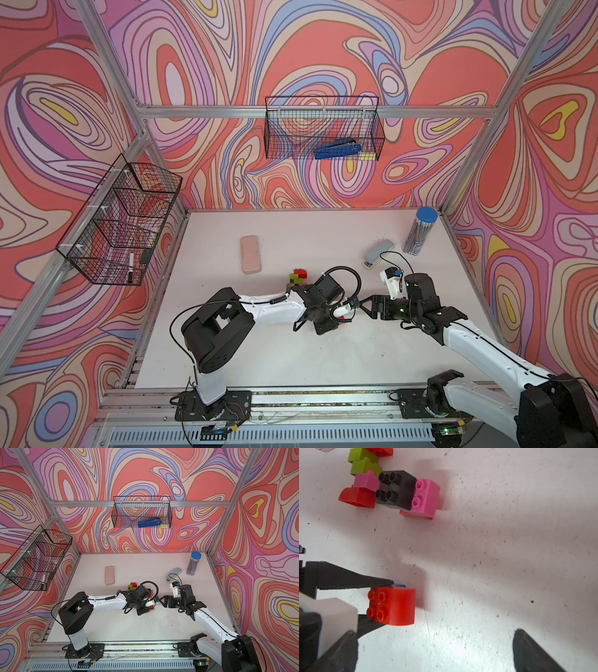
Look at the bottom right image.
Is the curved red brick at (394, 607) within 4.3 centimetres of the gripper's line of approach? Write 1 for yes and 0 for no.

0

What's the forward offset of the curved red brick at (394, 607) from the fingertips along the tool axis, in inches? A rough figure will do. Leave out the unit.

3

